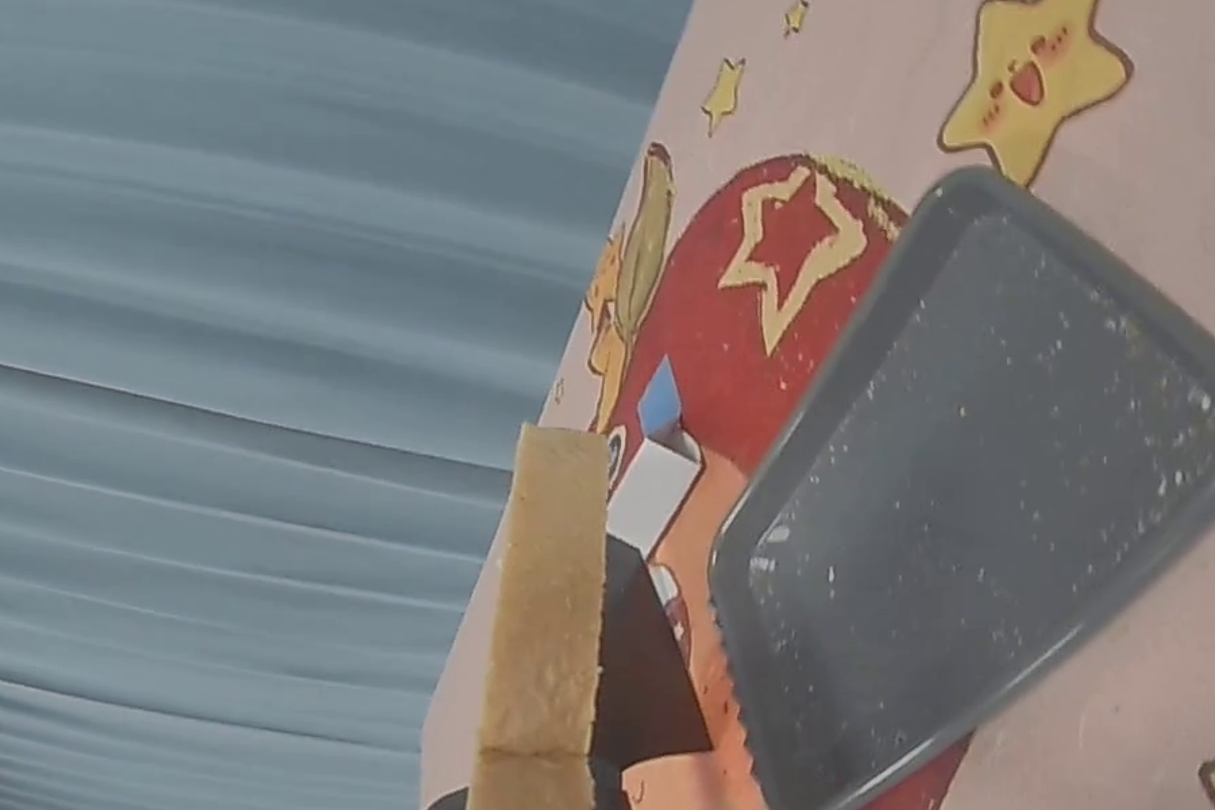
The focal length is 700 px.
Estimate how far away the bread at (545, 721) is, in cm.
7.9
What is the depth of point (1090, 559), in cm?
10.7
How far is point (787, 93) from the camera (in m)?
0.260
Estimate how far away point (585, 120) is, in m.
0.873
